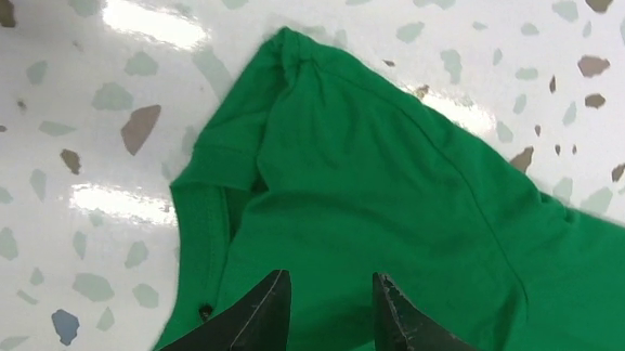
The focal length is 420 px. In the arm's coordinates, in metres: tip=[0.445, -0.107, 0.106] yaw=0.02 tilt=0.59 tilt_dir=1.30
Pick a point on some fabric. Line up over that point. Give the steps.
Fabric: at (323, 176)
Spot straight below the gripper: (306, 213)
Gap right in the image ≈ 0.009 m
Gap up in the image ≈ 0.020 m
Image right, in the arm's axes = (cos(yaw), sin(yaw)) = (cos(0.02), sin(0.02)) = (1.000, 0.020)
Image up, in the arm's axes = (-sin(yaw), cos(yaw)) = (-0.020, 1.000)
Move = gap right · image right + gap up · image up = 0.009 · (1.000, 0.020) + 0.020 · (-0.020, 1.000) = (0.009, 0.020) m
Target = tip + move = (0.445, -0.107) + (0.009, 0.020) = (0.454, -0.087) m
Length of the move = √(0.009² + 0.020²) = 0.022 m
Lined up to begin with (within 0.02 m)? 0.022 ≥ 0.02, so no
